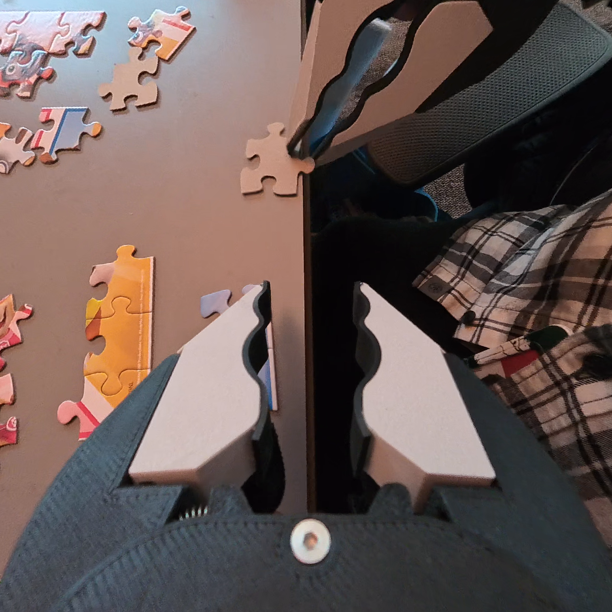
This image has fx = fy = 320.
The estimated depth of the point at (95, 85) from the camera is 23.4 cm.
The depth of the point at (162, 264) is 18.9 cm.
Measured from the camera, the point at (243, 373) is 8.5 cm away.
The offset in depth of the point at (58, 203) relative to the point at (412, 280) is -7.9 cm.
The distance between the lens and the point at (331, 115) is 19.9 cm.
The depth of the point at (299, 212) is 18.6 cm.
